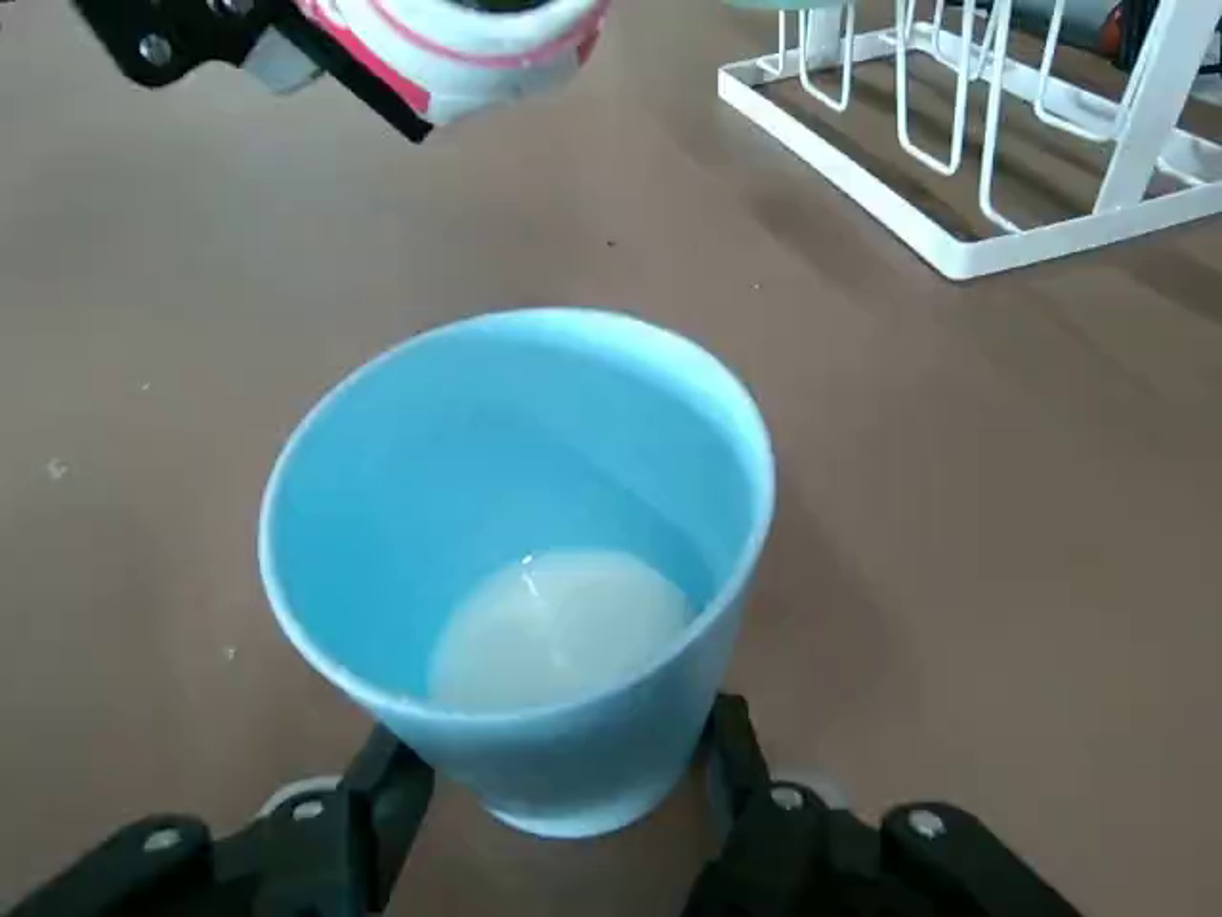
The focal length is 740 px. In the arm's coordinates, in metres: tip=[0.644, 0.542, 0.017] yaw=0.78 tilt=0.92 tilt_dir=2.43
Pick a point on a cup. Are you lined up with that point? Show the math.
Cup: at (526, 554)
Spot straight below the gripper: (573, 720)
Error right in the image ≈ -0.009 m
Error up in the image ≈ 0.031 m
Image right, in the arm's axes = (cos(yaw), sin(yaw)) = (cos(0.78), sin(0.78)) = (0.711, 0.703)
Image up, in the arm's axes = (-sin(yaw), cos(yaw)) = (-0.703, 0.711)
Move = error right × image right + error up × image up = -0.009 × (0.711, 0.703) + 0.031 × (-0.703, 0.711) = (-0.028, 0.016) m
Goal = tip + move = (0.644, 0.542) + (-0.028, 0.016) = (0.616, 0.558) m
Length of the move = √((-0.028)² + 0.016²) = 0.032 m
Lined up (within 0.02 m)? 0.032 ≥ 0.02, so no
